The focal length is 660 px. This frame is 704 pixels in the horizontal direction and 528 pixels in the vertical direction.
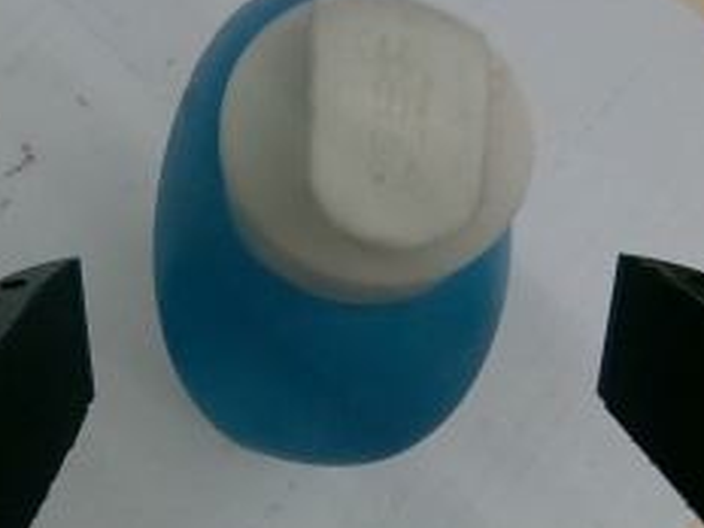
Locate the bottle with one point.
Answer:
[323, 374]

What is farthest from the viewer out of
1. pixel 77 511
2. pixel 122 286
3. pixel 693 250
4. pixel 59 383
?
pixel 693 250

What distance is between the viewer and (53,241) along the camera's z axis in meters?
0.242

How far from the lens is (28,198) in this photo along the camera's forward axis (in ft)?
0.800

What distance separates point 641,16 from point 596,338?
15.3cm

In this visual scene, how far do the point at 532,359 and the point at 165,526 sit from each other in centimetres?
15.2

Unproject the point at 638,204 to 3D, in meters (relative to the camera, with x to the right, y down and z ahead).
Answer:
(0.119, -0.025, 0.292)

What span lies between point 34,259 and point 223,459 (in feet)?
0.340

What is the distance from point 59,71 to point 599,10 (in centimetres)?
24.1

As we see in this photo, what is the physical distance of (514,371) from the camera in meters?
0.266

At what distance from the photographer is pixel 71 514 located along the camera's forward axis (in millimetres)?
223

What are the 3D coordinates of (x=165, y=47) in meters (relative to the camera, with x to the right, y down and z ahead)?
(-0.079, -0.091, 0.268)

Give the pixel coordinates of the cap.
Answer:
[383, 162]

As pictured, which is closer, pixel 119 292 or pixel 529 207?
pixel 119 292

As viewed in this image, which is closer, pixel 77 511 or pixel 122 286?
pixel 77 511

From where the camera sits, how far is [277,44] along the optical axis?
70 mm

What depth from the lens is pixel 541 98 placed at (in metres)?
0.296

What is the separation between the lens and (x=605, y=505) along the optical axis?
10.27 inches

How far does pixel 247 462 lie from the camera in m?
0.239
